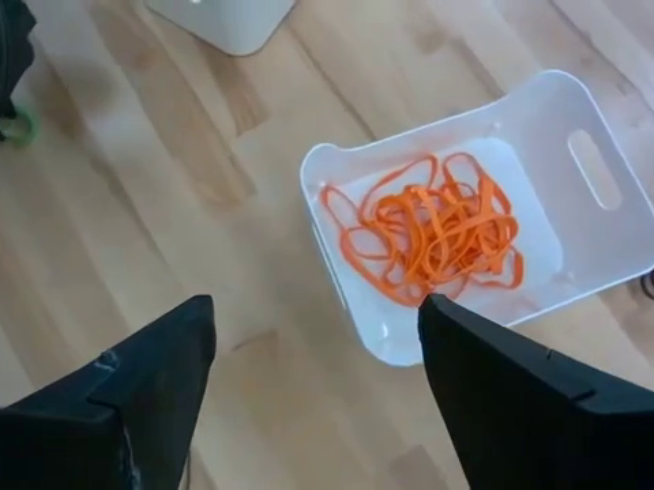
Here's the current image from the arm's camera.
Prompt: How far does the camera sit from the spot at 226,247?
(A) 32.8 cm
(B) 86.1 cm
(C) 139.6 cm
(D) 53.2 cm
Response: A

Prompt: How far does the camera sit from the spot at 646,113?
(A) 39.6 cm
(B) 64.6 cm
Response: A

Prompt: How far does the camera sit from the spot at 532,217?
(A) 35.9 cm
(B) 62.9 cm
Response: A

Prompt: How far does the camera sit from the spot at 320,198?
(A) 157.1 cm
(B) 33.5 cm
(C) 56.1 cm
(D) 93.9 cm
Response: B

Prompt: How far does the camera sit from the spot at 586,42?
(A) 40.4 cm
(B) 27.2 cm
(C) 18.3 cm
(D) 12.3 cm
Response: A

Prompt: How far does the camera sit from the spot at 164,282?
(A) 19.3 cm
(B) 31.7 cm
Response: B

